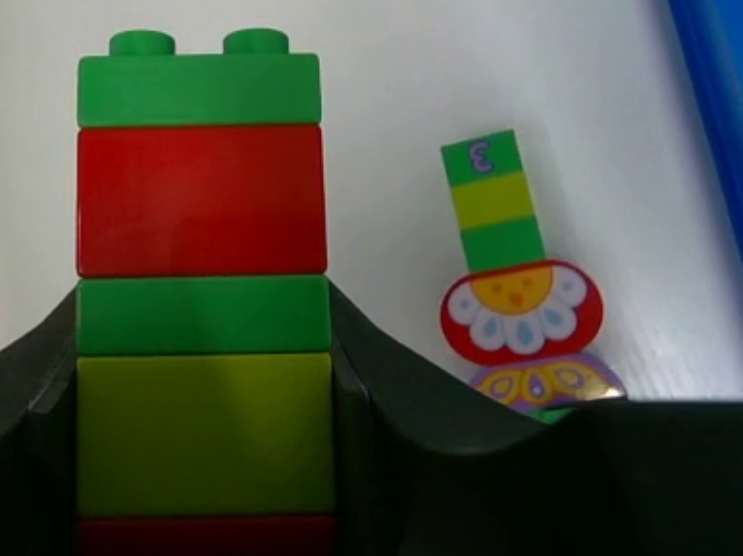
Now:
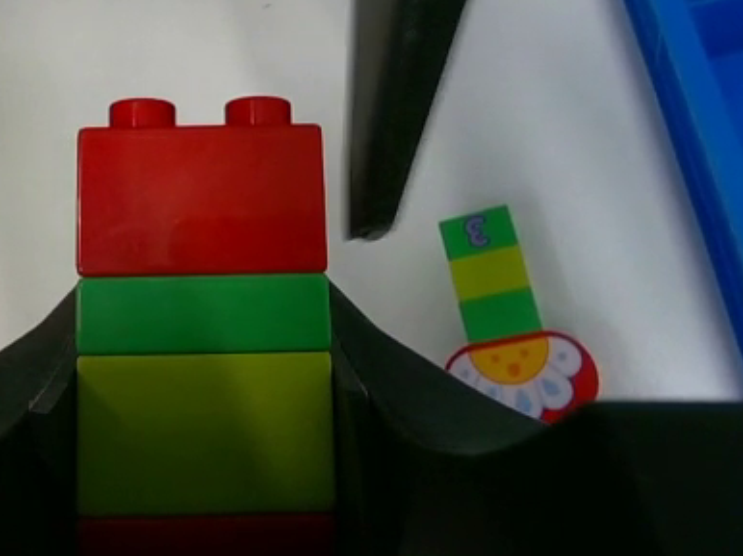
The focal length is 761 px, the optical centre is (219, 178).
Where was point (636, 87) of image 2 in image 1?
[651, 6]
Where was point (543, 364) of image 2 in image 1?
[547, 294]
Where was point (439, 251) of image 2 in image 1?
[441, 176]
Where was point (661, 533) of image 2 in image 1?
on the gripper
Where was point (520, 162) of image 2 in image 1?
[526, 85]
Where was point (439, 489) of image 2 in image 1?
on the gripper
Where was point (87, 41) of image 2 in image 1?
out of view
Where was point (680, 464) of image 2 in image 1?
on the gripper
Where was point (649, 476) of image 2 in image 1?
on the gripper
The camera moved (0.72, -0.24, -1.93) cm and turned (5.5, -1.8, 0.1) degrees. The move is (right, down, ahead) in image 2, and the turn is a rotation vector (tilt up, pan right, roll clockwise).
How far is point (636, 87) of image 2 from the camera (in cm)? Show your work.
Match in image 1: (651, 6)
Lens distortion: small
Corrected for the turn = (651, 6) rotated by (-5.5, 1.8, -0.1) degrees = (675, 78)
Parallax in x = 675 − 636 = 39 px
Pixels from centre = 675 − 219 = 456 px
Depth = (focal length × move right − pixels from centre × move ahead) / parallax = (761 × 0.72 − 456 × (-1.93)) / 39 = (547.92 − (-880.08)) / 39 = 1428 / 39 = 36.6 cm
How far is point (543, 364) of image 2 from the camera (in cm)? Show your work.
Match in image 1: (547, 294)
Lens distortion: small
Corrected for the turn = (547, 294) rotated by (-5.5, 1.8, -0.1) degrees = (583, 372)
Parallax in x = 583 − 543 = 40 px
Pixels from centre = 583 − 219 = 364 px
Depth = (focal length × move right − pixels from centre × move ahead) / parallax = (761 × 0.72 − 364 × (-1.93)) / 40 = (547.92 − (-702.52)) / 40 = 1250.44 / 40 = 31.3 cm
